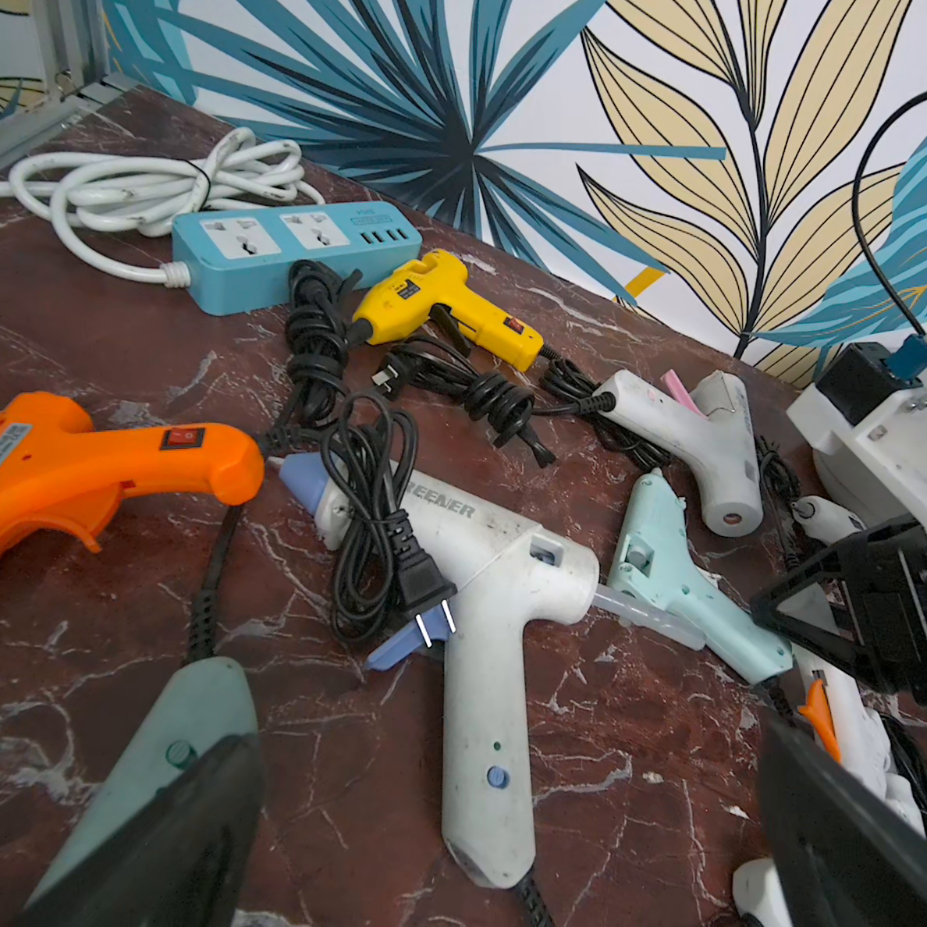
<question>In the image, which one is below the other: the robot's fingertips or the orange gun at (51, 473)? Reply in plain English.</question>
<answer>In the image, the robot's fingertips are below the orange gun at (51, 473).</answer>
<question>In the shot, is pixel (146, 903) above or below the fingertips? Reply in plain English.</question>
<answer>Pixel (146, 903) appears below the fingertips in the shot.</answer>
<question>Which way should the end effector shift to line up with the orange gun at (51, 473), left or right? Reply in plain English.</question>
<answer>In this image, the orange gun at (51, 473) sits on the gripper's left.</answer>
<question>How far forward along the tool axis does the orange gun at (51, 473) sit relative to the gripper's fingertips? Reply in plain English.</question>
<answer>The orange gun at (51, 473) lies ahead of the gripper tips, along the gripper axis, by 4.4 inches.</answer>
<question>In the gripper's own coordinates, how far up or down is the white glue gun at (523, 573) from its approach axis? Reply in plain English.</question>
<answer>The up/down move of the end effector in its own frame that lines it up with the white glue gun at (523, 573) is 2.9 inches down.</answer>
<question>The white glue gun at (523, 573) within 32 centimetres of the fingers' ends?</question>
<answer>yes</answer>
